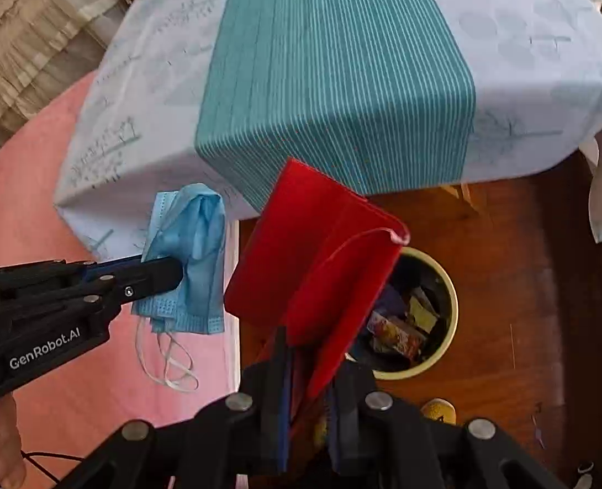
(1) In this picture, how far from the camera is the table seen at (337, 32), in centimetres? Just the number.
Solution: 25.8
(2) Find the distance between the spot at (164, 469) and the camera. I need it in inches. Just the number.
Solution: 2.4
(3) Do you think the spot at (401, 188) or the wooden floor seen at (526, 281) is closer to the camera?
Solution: spot at (401, 188)
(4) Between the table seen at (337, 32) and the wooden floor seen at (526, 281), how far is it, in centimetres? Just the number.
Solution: 74.6
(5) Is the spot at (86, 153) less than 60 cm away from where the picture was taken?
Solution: Yes.
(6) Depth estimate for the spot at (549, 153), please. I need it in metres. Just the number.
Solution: 0.259
